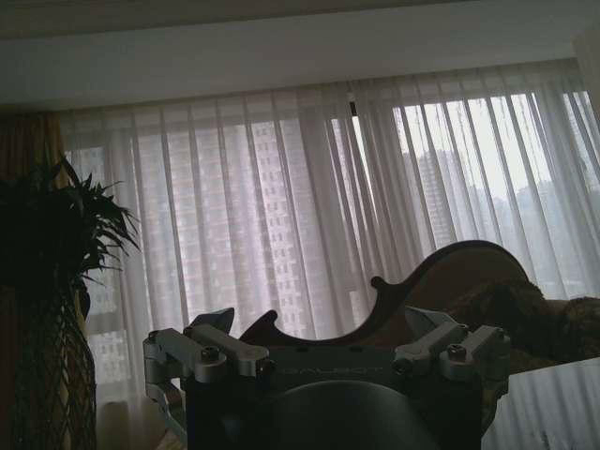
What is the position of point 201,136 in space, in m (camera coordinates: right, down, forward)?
(-0.671, -0.611, 2.471)

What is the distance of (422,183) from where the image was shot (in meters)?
2.589

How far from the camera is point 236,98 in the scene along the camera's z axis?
2.532m

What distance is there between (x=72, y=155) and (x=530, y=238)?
3.155m

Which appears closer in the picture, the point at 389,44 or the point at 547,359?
the point at 547,359

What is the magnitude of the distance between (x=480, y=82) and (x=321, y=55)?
141.8cm

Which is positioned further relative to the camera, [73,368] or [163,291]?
[163,291]

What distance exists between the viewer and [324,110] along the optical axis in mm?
2589

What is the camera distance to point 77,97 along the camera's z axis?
7.025ft

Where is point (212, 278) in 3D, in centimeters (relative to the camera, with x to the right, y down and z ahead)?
(-56.0, 32.7, 232.6)

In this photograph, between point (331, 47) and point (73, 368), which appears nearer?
point (73, 368)

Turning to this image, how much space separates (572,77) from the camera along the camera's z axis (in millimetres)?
2817

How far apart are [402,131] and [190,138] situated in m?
1.483

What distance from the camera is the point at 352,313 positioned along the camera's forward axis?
7.806 ft

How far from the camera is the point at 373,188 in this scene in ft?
8.358

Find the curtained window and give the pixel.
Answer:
(309, 207)

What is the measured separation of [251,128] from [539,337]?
2013 millimetres

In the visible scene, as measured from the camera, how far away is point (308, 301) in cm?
236.4
